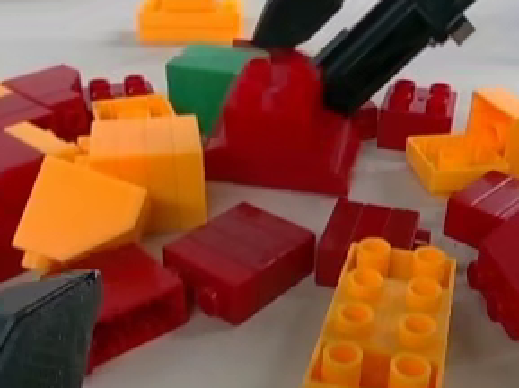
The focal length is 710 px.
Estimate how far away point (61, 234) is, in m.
0.212
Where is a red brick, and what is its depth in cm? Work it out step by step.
Pixel: (282, 128)
Endpoints: (277, 187), (295, 52)
Apparent size = √((295 - 277)² + (187 - 52)²) = 136 px
Physical size ≈ 5.6 cm
Depth = focal length · physical size / apparent size = 710 · 5.6 / 136 = 29.2 cm
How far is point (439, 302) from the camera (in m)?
0.200
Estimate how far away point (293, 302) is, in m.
0.234
